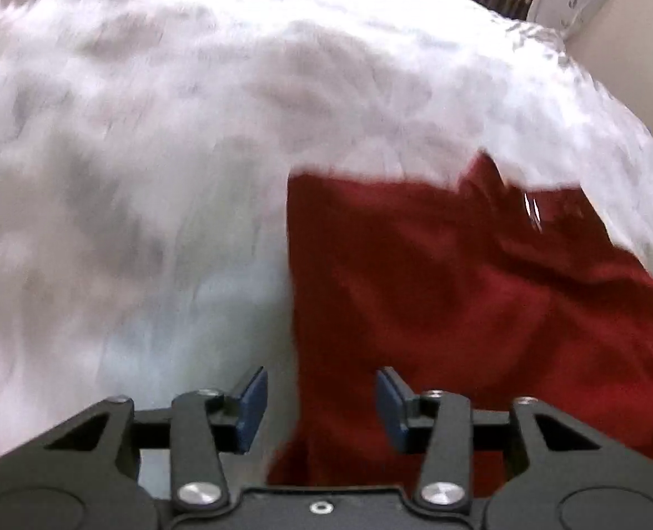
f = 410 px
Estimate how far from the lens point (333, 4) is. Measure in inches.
26.3 inches
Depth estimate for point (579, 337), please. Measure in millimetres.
250 millimetres
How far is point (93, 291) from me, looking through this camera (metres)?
0.223 metres
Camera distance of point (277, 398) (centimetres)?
21.1 centimetres
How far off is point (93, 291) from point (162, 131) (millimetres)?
163 millimetres
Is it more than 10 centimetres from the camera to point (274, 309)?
Yes
